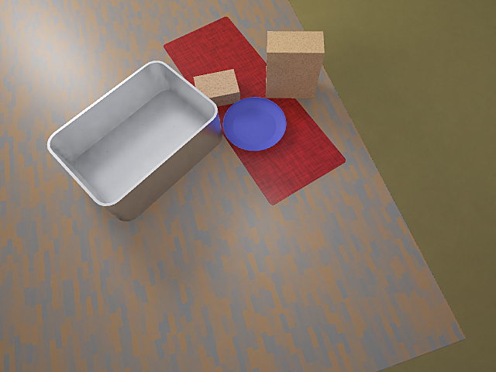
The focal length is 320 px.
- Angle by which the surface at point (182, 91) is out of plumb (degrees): 0
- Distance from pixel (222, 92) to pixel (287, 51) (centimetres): 19
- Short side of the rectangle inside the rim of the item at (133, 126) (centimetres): 22
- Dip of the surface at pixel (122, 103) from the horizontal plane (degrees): 90
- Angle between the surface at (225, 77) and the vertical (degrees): 90
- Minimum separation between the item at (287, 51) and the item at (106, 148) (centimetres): 15
